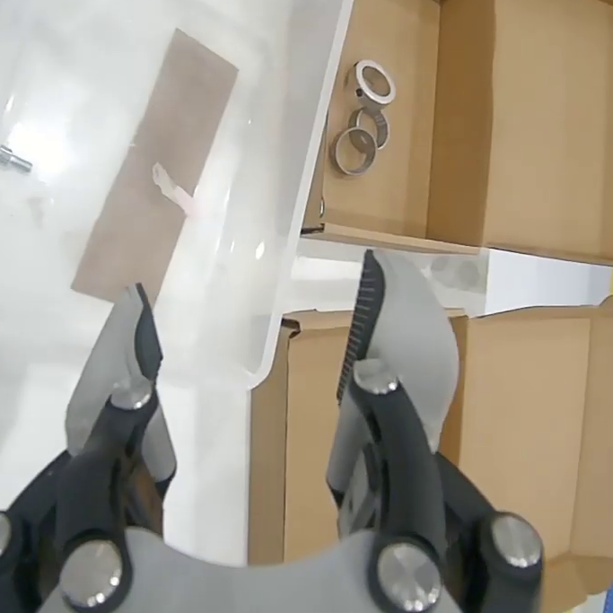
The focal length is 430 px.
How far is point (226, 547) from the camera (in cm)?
38.3
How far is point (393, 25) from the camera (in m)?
0.455
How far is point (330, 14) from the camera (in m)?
0.305
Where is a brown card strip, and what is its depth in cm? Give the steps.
Pixel: (176, 126)
Opposite edges: (110, 298), (206, 49)
Apparent size = √((206 − 110)² + (298 − 49)²) = 267 px
Actual size ≈ 21.4 cm
Depth = focal length × actual size ÷ apparent size = 430 × 21.4 ÷ 267 = 34.5 cm
